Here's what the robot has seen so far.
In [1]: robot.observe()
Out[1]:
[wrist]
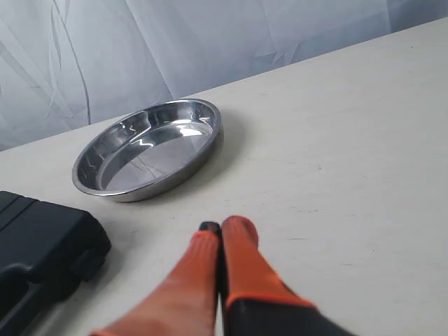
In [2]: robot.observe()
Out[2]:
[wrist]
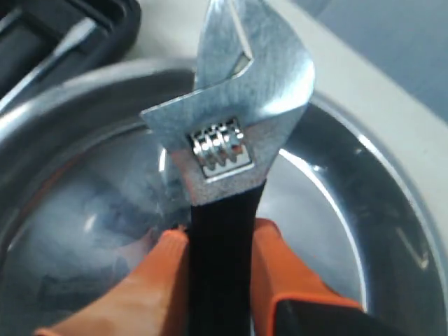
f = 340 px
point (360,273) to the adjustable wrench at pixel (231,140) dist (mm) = 164
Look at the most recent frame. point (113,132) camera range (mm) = 195
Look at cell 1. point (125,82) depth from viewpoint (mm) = 766
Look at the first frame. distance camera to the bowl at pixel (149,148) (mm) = 579
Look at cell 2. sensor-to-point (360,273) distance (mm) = 219
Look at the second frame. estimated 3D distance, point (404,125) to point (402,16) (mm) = 87
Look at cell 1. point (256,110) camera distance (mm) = 566
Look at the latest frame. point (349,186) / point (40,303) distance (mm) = 187
